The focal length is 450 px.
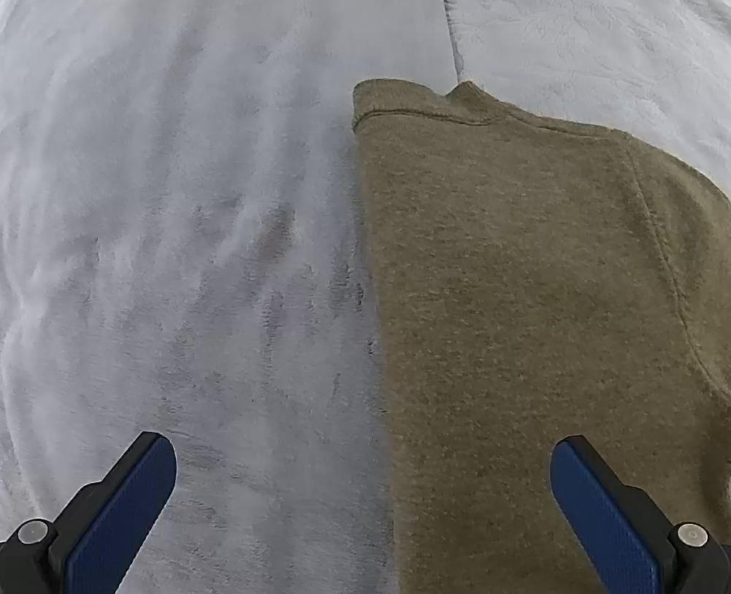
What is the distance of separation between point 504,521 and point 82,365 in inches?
12.76

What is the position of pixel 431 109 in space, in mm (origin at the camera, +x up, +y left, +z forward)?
(147, -52, 331)

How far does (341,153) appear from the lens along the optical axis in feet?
1.077

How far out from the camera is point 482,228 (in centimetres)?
28.8

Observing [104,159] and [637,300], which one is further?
[104,159]

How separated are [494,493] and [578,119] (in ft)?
0.979

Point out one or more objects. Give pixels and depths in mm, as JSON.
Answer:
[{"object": "lavender plush blanket", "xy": [136, 172], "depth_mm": 331}]

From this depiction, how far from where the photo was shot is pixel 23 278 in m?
0.319

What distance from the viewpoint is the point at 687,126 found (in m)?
0.321

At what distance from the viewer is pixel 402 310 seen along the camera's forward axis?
276mm

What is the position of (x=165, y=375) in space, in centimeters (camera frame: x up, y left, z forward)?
(-5.6, 14.5, 30.1)

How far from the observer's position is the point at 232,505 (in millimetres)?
282

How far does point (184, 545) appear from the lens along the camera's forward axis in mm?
275

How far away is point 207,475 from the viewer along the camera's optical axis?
0.941 ft

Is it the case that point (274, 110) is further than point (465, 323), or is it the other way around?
point (274, 110)

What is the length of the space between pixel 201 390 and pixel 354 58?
11.47 inches

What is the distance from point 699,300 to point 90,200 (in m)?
0.493

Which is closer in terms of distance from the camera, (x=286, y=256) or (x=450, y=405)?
(x=450, y=405)
